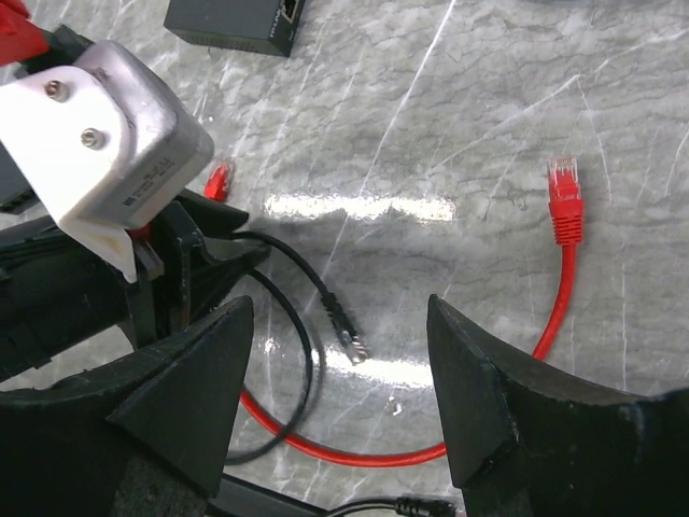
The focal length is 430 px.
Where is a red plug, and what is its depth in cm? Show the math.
Location: (565, 205)
Edges: (550, 202), (582, 200)
Span in pixels = sqrt((582 - 550)^2 + (202 - 200)^2) = 32 px
True span ≈ 1.4 cm
Depth = focal length * true span / span in pixels = 430 * 1.4 / 32 = 18.8 cm
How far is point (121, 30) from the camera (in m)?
0.366
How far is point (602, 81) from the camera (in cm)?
21.5
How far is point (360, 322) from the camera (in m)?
0.261
